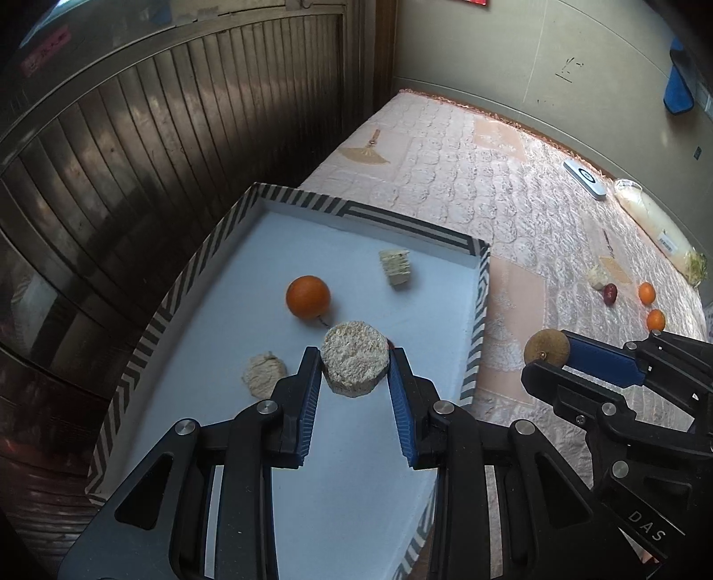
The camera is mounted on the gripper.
**Question:** How does the striped tray at (226, 296) compare with the pale crumbly puck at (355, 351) in distance from the camera? Answer farther or closer.
**Answer:** farther

**Question:** Imagine someone sliding the pale crumbly puck over to the striped tray at (226, 296). Right or left, in the image?
**Answer:** left

**Question:** Can you confirm whether the pale crumbly puck is wider than 1.5 centimeters?
**Answer:** yep

